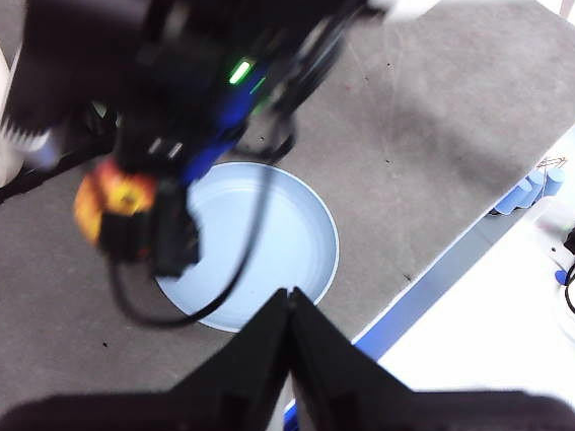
### In terms of distance to the camera, which is greater: the spot at pixel (7, 268) or the spot at pixel (97, 2)?
The spot at pixel (7, 268) is deeper.

### What is the true 3D distance from the spot at pixel (479, 131) to the spot at pixel (388, 226)?
Best guess: 0.215m.

### What's the camera's distance to the spot at pixel (317, 46)?
0.215m.

### Given the spot at pixel (138, 229) and the spot at pixel (388, 226), return the one closer to the camera.
The spot at pixel (138, 229), it seems.

### What's the distance between the spot at pixel (138, 229) and the spot at pixel (97, 2)?
It comes to 0.137m.

### What's the straight distance from the spot at pixel (7, 268) over to the spot at pixel (317, 46)?
Around 0.399m, point to point.

### Work out how far the spot at pixel (265, 203) is from the camera's viewpoint.
0.527m.

### Find the distance between the spot at pixel (479, 131) and the camera.
That's 0.634m.

